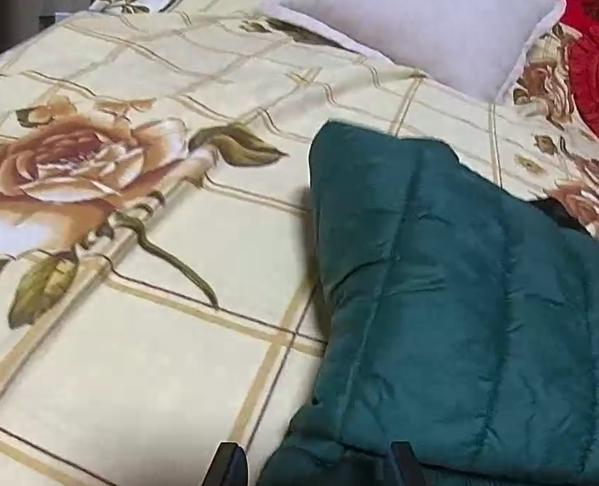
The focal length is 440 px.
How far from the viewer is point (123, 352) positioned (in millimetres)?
180

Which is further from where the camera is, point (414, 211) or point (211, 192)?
point (211, 192)

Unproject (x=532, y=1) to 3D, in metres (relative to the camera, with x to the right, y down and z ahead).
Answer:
(0.394, -0.461, 0.624)

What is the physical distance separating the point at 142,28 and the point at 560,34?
863 mm

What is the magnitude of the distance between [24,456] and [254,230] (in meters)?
0.172

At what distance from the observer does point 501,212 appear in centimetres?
21.0

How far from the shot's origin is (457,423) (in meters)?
0.135

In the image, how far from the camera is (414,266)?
17.4 centimetres

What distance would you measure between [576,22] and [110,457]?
1.166m

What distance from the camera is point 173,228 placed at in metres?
0.245

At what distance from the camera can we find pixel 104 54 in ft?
1.341

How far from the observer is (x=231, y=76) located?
0.426m

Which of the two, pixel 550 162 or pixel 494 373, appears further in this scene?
pixel 550 162

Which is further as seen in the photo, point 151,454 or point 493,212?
point 493,212

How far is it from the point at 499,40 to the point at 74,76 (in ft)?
1.960

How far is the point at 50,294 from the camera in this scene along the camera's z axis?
195mm

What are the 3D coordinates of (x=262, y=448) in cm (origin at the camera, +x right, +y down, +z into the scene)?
(-1.5, 8.0, 16.0)

